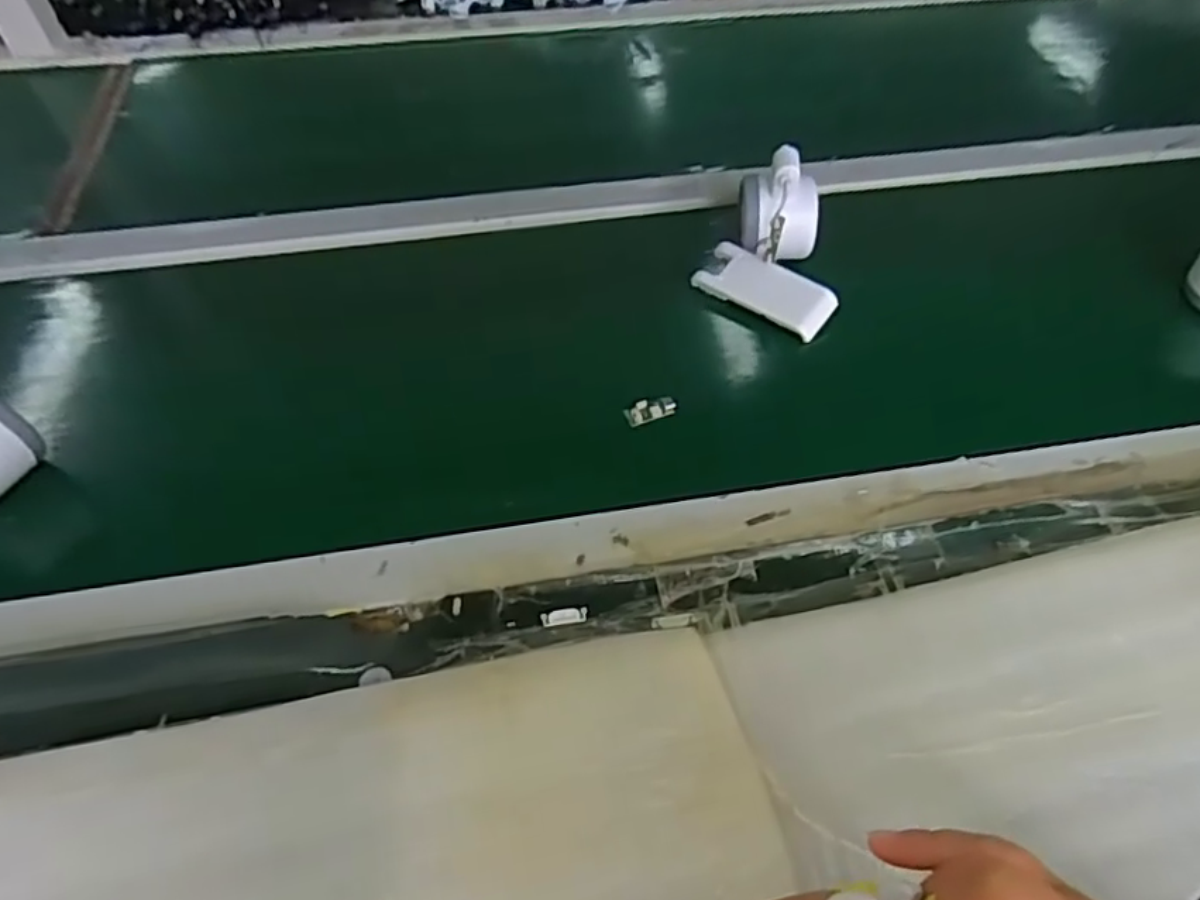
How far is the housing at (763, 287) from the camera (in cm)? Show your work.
Edge pixels: (707, 261), (828, 321)
Real size ≈ 9.7 cm
Apparent size = √((828 − 707)² + (321 − 261)²) = 135 px
Focal length ≈ 800 px
Distance = focal length × real size / apparent size = 800 × 9.7 / 135 = 57.5 cm
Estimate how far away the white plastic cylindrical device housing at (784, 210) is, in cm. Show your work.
Edge pixels: (785, 143), (784, 262)
Real size ≈ 8.5 cm
Apparent size = √((785 − 784)² + (262 − 143)²) = 119 px
Distance = focal length × real size / apparent size = 800 × 8.5 / 119 = 57.1 cm
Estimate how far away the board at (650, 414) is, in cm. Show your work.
Edge pixels: (625, 418), (676, 401)
Real size ≈ 3.5 cm
Apparent size = √((676 − 625)² + (418 − 401)²) = 54 px
Distance = focal length × real size / apparent size = 800 × 3.5 / 54 = 51.9 cm
